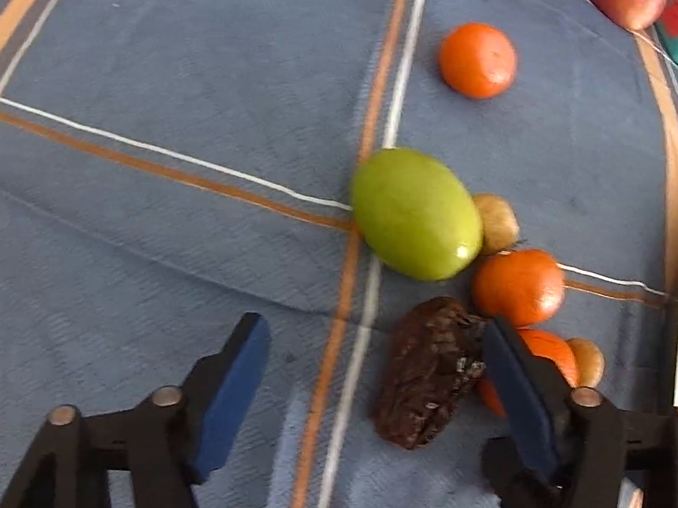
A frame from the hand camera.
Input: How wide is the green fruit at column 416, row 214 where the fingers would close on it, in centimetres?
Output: 4.8 cm
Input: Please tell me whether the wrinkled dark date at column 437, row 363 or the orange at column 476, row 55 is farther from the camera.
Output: the orange
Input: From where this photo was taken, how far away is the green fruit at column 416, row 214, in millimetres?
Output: 119 mm
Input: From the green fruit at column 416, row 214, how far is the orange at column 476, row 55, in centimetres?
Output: 8.2 cm
